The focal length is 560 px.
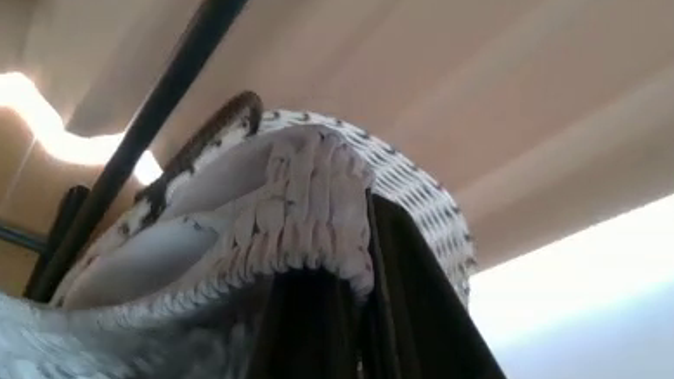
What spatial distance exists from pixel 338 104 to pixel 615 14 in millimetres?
356

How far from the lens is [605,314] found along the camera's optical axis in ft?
2.880

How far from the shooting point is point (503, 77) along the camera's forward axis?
2.522ft

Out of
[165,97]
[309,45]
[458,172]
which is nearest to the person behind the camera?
[165,97]

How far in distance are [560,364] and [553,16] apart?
532mm

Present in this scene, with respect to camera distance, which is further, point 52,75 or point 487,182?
point 487,182

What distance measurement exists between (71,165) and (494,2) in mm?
630

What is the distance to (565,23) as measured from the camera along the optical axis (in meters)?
0.690

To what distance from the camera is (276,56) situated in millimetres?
742

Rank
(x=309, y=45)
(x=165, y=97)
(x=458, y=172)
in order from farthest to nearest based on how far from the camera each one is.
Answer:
(x=458, y=172), (x=309, y=45), (x=165, y=97)

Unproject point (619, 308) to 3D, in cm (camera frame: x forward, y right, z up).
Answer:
(86.5, 42.9, -18.3)

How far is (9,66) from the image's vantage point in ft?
2.549

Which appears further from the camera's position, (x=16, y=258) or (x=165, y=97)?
(x=16, y=258)

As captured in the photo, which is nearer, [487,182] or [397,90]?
[397,90]

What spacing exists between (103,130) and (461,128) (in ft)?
1.818

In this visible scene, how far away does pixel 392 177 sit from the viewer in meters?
0.670

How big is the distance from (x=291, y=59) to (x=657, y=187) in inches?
22.70

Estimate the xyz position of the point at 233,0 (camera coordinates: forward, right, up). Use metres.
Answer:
(0.305, -0.055, 0.099)

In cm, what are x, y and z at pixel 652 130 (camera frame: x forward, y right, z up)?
(84.0, 45.3, 8.3)

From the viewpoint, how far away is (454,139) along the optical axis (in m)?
0.885

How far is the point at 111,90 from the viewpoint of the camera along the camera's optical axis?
0.817 m

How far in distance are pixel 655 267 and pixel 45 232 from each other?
893 mm

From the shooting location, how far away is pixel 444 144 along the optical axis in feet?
2.944
